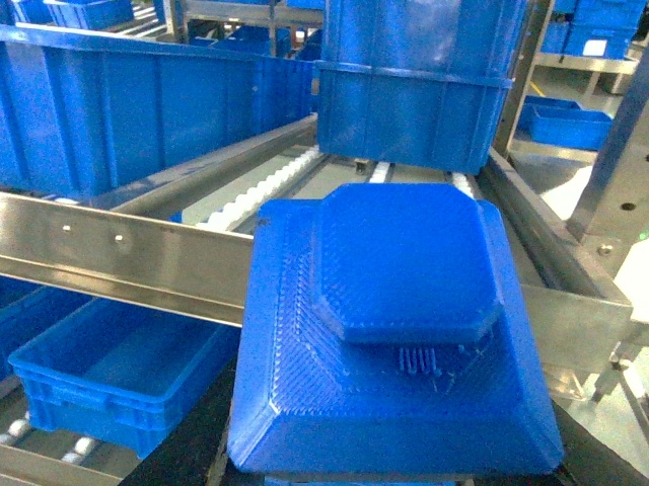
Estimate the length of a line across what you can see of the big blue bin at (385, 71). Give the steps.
Actual size ~ 32.6 cm
Opposite edges: (320, 63), (507, 88)
Size in the image = sqrt((507 - 320)**2 + (88 - 63)**2) = 189 px
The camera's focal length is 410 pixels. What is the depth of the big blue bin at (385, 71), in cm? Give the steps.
Depth = focal length * actual size / size in the image = 410 * 32.6 / 189 = 70.7 cm
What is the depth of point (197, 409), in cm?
7.1
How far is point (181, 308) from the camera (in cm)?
39.2
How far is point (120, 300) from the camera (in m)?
0.40
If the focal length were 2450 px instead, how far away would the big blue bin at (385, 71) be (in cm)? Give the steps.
Depth = focal length * actual size / size in the image = 2450 * 32.6 / 189 = 422.6 cm
